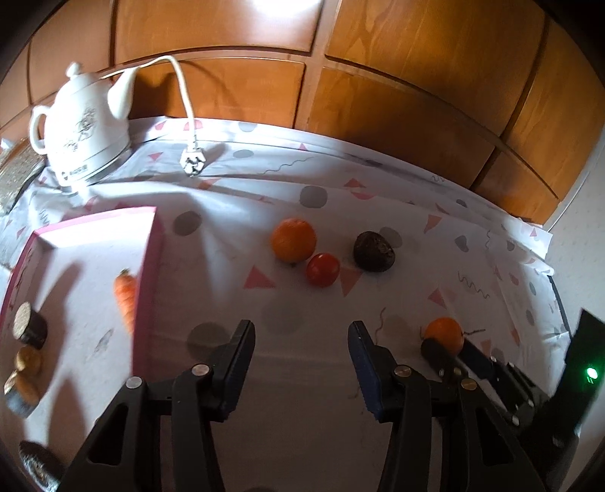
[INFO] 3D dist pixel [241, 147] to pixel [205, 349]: 290mm.
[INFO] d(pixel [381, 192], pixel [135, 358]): 335mm.
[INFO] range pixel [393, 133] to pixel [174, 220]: 356mm.
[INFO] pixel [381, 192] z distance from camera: 308mm.
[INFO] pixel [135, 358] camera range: 103mm.
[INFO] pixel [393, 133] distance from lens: 328mm.
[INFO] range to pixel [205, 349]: 141mm.
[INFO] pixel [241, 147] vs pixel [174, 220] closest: Pixel [174, 220].
